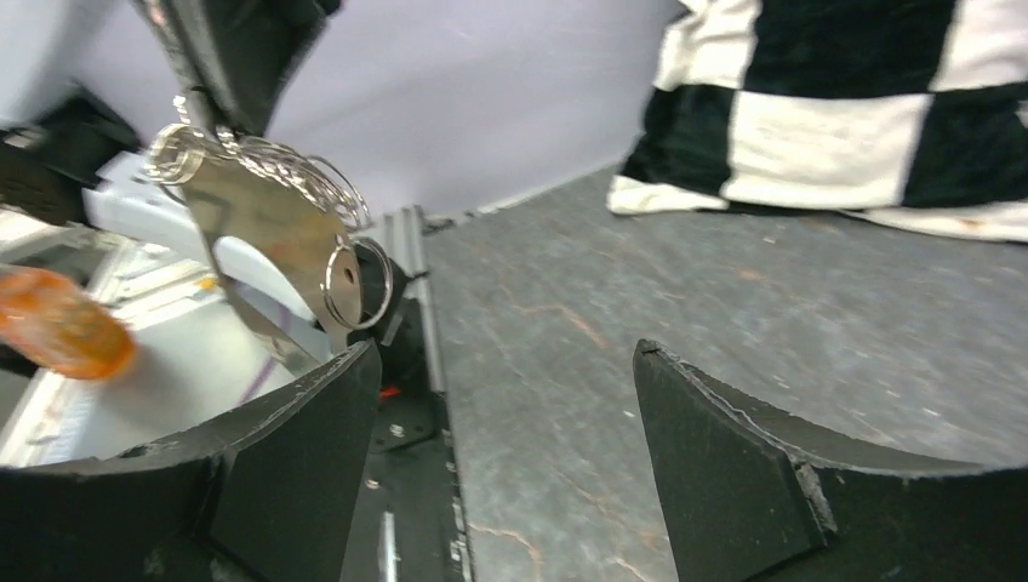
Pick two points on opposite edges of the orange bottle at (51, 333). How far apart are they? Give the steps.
Actual span ≈ 10.1 cm
Opposite edges: (33, 360), (82, 291)
Apparent span = √((82 − 33)² + (360 − 291)²) = 85 px
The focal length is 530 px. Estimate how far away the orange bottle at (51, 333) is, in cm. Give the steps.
Depth = focal length × actual span ÷ apparent span = 530 × 10.1 ÷ 85 = 63.0 cm
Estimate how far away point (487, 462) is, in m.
0.47
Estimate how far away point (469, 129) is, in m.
0.74
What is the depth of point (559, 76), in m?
0.72
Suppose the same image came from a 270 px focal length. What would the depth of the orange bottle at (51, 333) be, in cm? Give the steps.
Depth = focal length × actual span ÷ apparent span = 270 × 10.1 ÷ 85 = 32.1 cm
